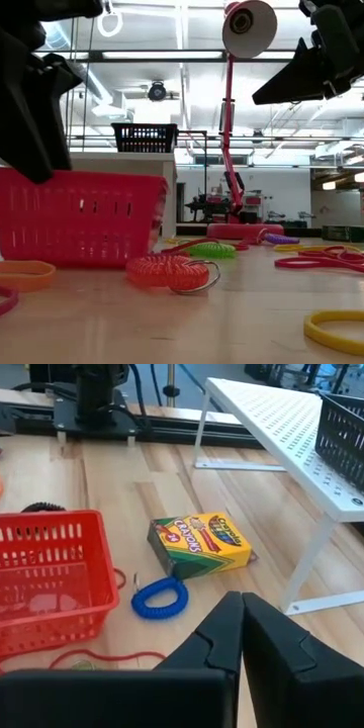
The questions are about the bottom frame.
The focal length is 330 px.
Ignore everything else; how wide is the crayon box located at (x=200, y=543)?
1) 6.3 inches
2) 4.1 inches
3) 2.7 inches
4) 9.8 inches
2)
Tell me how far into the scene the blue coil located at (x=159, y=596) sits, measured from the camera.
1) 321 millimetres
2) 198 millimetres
1)
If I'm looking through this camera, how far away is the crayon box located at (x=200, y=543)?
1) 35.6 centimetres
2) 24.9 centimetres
1)
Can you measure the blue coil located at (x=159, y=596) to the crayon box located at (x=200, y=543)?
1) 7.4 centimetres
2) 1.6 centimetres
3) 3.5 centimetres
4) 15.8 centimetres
1)
